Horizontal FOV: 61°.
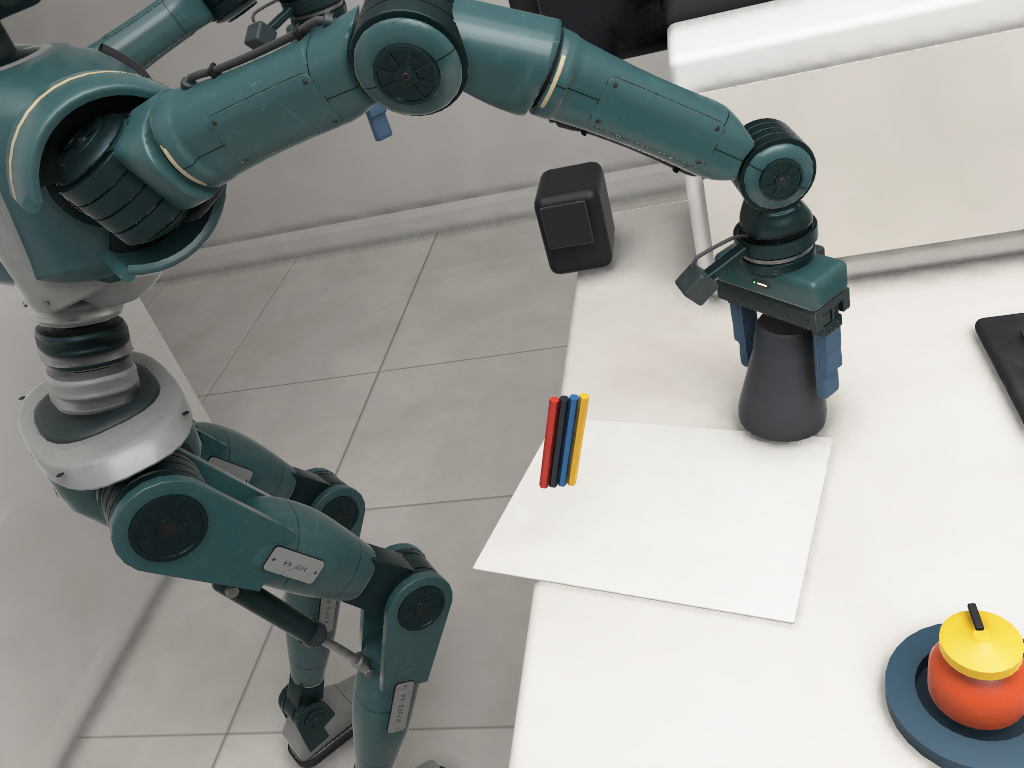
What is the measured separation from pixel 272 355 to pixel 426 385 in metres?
0.677

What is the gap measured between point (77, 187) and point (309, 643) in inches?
27.84

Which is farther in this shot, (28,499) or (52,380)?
(28,499)

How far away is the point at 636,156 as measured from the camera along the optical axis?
3201 millimetres

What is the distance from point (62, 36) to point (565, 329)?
7.266ft

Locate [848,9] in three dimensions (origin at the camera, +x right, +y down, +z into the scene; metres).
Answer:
(0.343, -0.382, 0.891)

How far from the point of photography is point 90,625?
73.74 inches

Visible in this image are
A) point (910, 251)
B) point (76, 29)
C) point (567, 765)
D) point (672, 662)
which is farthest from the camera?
point (76, 29)

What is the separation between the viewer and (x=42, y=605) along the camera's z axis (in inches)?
69.14

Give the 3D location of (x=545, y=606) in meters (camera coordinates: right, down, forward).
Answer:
(0.029, 0.193, 0.758)

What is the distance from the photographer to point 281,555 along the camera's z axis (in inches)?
42.23

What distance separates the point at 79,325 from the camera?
97.8 cm

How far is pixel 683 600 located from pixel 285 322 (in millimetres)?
2569

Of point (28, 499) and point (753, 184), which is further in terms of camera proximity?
point (28, 499)

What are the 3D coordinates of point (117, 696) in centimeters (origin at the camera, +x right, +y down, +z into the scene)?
(-84.2, 66.7, 186.5)

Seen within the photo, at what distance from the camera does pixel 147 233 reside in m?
0.774

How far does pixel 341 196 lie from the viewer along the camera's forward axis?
11.342 feet

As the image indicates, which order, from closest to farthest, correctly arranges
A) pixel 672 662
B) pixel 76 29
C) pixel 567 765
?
pixel 567 765 < pixel 672 662 < pixel 76 29

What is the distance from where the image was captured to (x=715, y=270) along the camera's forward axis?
0.739 m

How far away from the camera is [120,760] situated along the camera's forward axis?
1.727 meters

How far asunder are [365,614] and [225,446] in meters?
0.323

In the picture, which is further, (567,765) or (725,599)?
(725,599)

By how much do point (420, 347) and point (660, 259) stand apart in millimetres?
1596
